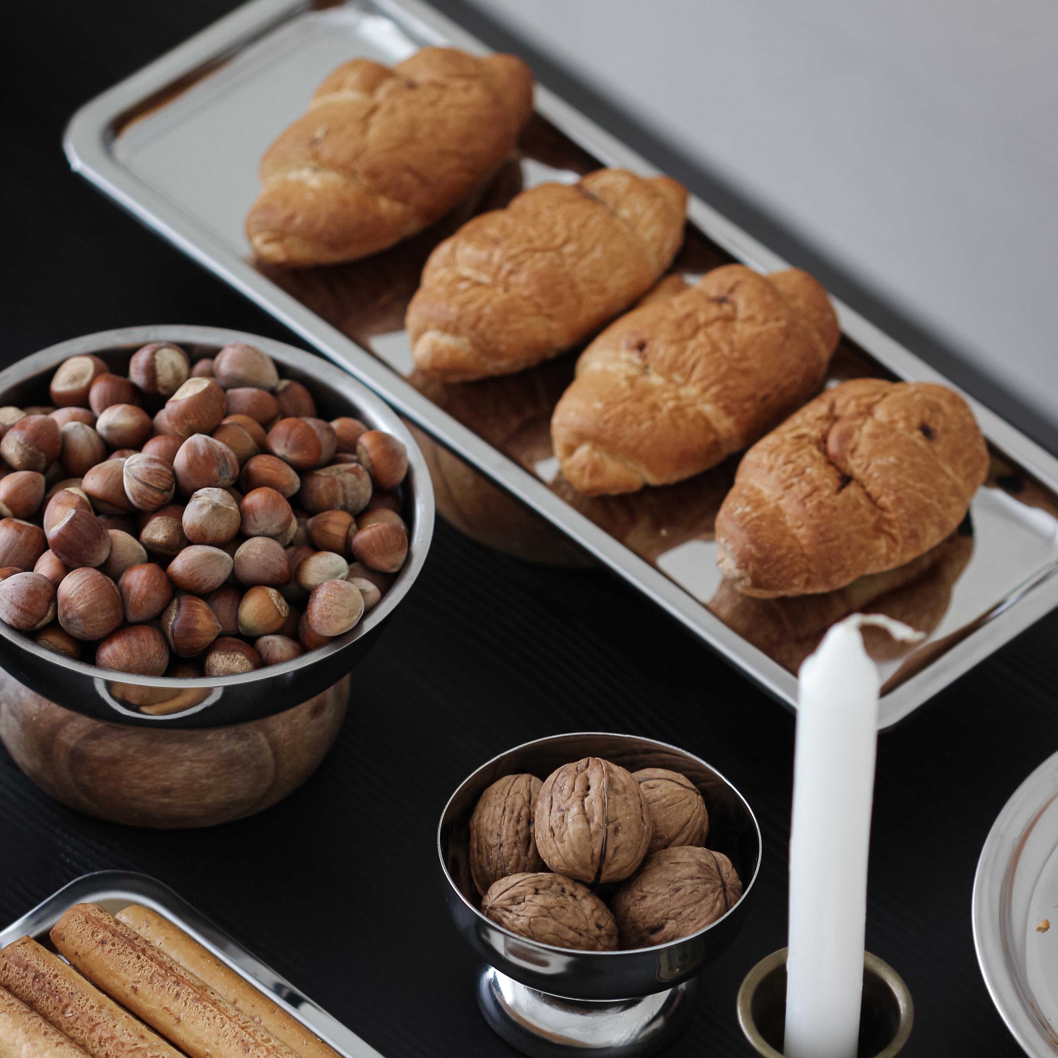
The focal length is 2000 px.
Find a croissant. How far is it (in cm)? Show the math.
Position in the image: (386, 153)
Opposite edges: (251, 238), (526, 67)
Size in the image = √((526 - 251)² + (238 - 67)²) = 324 px
Actual size ≈ 12.5 cm
Depth = focal length · actual size / size in the image = 2000 · 12.5 / 324 = 77.2 cm
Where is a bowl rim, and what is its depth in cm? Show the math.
Position in the image: (599, 734)
Opposite edges: (437, 839), (761, 842)
Size in the image = √((761 - 437)² + (842 - 839)²) = 324 px
Actual size ≈ 9.2 cm
Depth = focal length · actual size / size in the image = 2000 · 9.2 / 324 = 56.8 cm
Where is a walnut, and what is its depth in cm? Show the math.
Position in the image: (551, 911)
Opposite edges: (486, 893), (616, 931)
Size in the image = √((616 - 486)² + (931 - 893)²) = 135 px
Actual size ≈ 3.6 cm
Depth = focal length · actual size / size in the image = 2000 · 3.6 / 135 = 53.3 cm
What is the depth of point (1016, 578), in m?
0.69
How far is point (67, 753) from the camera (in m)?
0.61
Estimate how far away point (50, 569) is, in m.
0.57
